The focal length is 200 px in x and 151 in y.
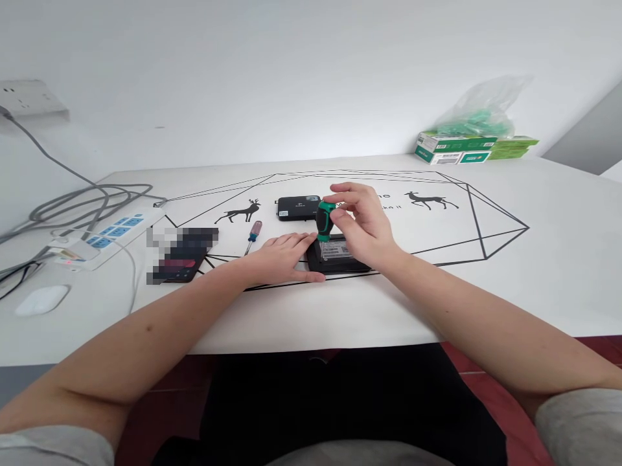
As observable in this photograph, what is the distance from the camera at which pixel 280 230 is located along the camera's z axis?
1.456 feet

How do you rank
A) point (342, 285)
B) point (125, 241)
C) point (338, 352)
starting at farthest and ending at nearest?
point (338, 352) → point (125, 241) → point (342, 285)

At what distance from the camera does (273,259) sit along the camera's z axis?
0.317 meters

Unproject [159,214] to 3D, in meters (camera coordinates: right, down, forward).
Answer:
(-0.393, -0.063, 0.500)

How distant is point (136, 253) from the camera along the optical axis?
1.270ft

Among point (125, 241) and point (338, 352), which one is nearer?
point (125, 241)

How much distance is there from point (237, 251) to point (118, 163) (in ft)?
2.565

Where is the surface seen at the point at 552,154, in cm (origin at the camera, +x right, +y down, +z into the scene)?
(95.5, -41.7, 88.0)

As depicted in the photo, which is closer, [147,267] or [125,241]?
[147,267]

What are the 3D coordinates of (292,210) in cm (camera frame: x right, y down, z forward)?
(-4.4, -6.9, 47.2)

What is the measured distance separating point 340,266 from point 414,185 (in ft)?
1.479

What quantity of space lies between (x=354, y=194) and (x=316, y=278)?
0.603ft

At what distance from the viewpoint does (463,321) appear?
0.236 meters

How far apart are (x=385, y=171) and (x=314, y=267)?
1.700ft

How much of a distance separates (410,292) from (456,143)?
71.7 cm

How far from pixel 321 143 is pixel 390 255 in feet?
3.384

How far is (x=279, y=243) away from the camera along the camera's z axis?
0.365 meters

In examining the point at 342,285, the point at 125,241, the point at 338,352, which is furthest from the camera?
the point at 338,352

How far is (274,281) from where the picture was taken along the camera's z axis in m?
0.311

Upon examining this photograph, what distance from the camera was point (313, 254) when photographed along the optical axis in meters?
0.364

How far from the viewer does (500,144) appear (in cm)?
70.7

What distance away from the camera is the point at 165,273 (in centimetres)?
34.0
